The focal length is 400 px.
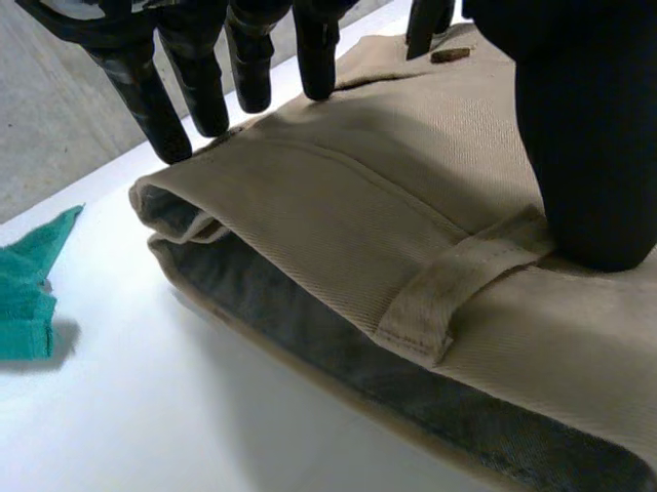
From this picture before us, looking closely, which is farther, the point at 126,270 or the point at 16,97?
the point at 16,97

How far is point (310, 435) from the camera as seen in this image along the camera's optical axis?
0.127 metres

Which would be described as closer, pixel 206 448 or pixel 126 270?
pixel 206 448

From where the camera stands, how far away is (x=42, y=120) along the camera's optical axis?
19.02 inches

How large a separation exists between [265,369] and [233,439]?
1.06 inches

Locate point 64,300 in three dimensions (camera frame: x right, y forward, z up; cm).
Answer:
(-15.6, 23.6, -3.0)

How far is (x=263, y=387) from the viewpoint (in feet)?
0.470

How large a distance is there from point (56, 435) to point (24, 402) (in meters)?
0.037

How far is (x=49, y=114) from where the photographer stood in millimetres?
486

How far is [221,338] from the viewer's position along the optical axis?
0.166 metres

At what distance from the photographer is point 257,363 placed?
0.153m

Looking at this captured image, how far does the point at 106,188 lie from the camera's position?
42.0cm

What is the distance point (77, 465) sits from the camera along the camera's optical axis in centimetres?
13.6

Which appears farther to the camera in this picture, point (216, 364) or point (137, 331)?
point (137, 331)

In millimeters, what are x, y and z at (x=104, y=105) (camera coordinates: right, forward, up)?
(-293, 520, 188)

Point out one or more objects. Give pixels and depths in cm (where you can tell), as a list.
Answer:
- tan garment (349, 205)
- green cloth (26, 288): 20.6 cm

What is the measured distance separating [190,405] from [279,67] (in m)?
0.598

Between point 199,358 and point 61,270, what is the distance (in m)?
0.178
